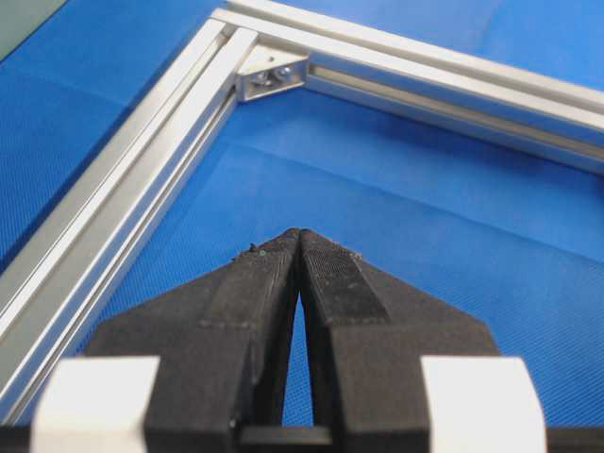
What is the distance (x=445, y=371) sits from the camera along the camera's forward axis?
0.068 meters

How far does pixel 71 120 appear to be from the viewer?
30.4 cm

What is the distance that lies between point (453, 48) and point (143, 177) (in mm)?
209

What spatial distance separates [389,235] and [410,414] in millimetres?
211

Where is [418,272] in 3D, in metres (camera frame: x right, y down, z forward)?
(0.055, 0.022, 0.260)

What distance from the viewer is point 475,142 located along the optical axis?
310 mm

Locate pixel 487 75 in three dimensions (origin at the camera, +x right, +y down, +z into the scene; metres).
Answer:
(0.099, -0.074, 0.302)

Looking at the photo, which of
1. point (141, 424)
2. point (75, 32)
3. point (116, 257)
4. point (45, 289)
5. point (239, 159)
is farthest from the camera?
point (75, 32)

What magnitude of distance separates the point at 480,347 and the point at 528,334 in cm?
19.1

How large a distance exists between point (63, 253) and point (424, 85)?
18.7 cm

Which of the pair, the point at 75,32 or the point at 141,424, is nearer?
the point at 141,424

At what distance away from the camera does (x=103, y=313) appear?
0.241m

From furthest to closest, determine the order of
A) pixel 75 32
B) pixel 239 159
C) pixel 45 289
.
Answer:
pixel 75 32
pixel 239 159
pixel 45 289

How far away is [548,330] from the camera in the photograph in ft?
0.806

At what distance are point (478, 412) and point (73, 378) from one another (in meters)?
0.045

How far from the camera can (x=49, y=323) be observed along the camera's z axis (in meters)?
0.210

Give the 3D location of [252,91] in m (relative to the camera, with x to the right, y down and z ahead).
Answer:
(-0.020, -0.068, 0.311)

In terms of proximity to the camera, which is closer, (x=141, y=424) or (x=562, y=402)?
(x=141, y=424)

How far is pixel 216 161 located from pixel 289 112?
0.167 feet

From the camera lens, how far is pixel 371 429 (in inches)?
2.41

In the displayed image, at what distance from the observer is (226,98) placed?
309 mm

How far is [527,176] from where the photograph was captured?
298 millimetres

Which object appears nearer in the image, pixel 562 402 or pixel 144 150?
pixel 562 402
